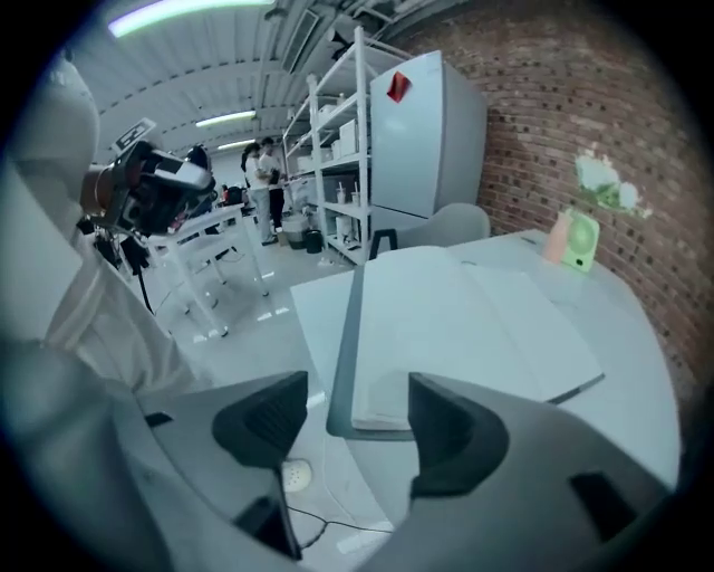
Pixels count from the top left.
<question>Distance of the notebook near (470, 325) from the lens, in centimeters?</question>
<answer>12.5 cm.</answer>
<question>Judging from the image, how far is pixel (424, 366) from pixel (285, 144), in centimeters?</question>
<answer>402.7 cm.</answer>
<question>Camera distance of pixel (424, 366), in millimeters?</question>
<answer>109 mm.</answer>
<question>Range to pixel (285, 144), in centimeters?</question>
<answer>255.5 cm.</answer>
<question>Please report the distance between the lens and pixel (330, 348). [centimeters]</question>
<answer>14.8 cm.</answer>
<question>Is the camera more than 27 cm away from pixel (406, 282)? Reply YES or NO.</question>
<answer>NO.</answer>
